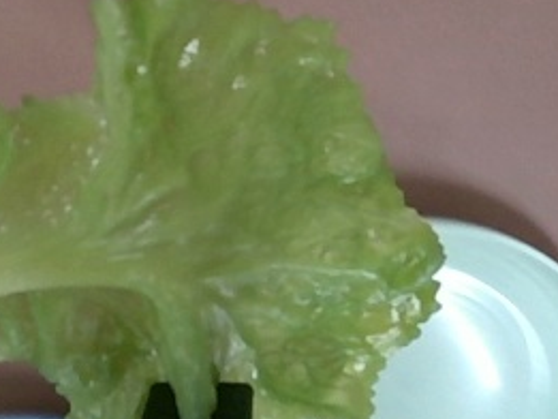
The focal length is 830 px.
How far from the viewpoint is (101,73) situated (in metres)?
0.146

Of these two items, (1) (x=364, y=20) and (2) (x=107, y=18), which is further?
(1) (x=364, y=20)

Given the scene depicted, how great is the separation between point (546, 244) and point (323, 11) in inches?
5.81

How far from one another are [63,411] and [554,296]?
236 mm

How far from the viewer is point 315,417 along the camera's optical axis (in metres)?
0.163

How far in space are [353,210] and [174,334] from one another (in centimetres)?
4.0

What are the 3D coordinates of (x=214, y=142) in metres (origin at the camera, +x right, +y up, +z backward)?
(-0.012, 0.012, -0.149)

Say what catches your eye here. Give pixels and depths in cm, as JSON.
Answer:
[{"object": "leaf", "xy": [97, 249], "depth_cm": 14.3}]

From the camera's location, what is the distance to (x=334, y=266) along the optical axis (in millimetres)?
154

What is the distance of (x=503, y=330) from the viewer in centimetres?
38.7

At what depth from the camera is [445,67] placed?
349 millimetres

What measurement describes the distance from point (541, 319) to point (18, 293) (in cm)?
28.5

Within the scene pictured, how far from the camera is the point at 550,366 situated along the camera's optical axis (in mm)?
391

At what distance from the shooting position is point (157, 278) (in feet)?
0.476

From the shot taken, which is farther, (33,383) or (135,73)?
(33,383)

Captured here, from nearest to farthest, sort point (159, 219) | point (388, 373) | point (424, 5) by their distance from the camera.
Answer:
point (159, 219) < point (424, 5) < point (388, 373)

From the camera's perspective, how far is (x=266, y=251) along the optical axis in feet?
0.494

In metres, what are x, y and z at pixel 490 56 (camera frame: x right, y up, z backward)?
(0.089, 0.065, -0.348)
